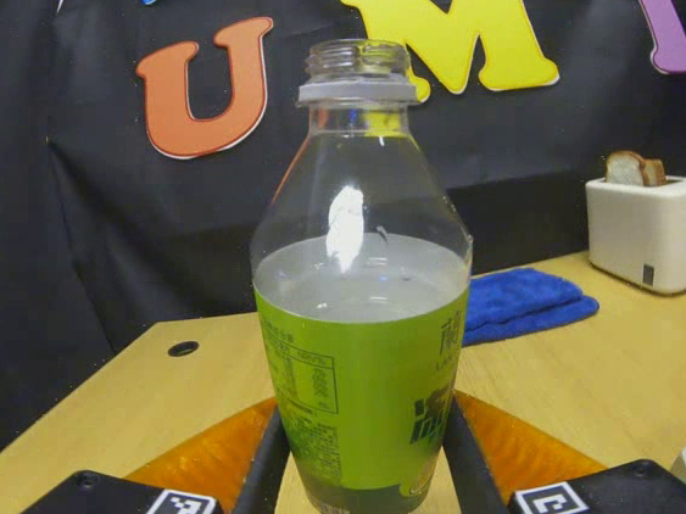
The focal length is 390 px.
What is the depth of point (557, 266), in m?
0.62
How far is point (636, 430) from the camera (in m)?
0.22
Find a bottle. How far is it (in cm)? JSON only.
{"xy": [362, 242], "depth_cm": 9.1}
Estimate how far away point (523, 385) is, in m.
0.33
